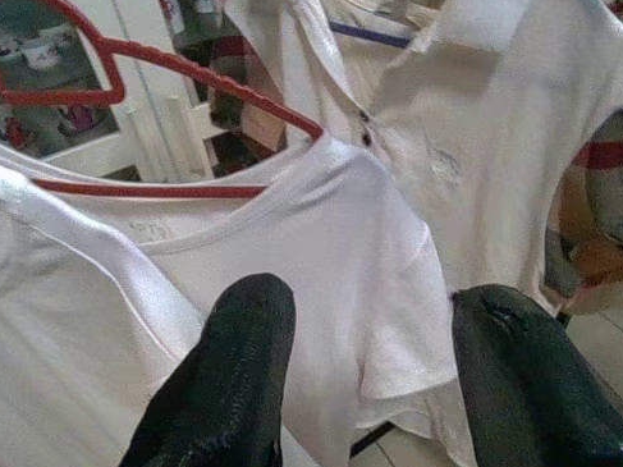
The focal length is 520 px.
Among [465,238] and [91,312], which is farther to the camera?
[465,238]

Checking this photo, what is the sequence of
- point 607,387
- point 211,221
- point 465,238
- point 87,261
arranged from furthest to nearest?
point 465,238 → point 211,221 → point 87,261 → point 607,387

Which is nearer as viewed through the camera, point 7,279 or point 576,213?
point 7,279

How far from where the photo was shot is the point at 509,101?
1.169ft

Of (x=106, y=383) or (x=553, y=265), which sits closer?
(x=106, y=383)

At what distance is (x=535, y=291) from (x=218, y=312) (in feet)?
1.291

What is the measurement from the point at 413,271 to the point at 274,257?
8.8cm

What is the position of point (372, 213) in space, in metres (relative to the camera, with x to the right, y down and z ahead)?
(0.036, -0.011, 0.299)

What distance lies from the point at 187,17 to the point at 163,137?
0.743ft

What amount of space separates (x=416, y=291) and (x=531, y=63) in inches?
6.43

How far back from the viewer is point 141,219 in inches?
13.26

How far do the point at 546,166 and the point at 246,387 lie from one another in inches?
13.98

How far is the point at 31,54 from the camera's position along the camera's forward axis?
90.0 cm

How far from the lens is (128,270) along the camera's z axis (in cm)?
22.2

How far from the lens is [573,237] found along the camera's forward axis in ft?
1.272

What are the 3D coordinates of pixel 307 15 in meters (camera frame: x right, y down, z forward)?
(-0.003, -0.172, 0.422)

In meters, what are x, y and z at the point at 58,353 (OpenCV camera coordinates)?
(-0.141, 0.067, 0.291)

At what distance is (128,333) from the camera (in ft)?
0.844

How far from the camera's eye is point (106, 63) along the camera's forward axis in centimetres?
27.9

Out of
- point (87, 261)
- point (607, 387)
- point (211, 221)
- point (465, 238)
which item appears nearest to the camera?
point (607, 387)

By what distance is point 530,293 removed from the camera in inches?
16.76

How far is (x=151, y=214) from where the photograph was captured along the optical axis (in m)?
0.333

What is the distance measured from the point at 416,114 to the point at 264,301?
0.351 m
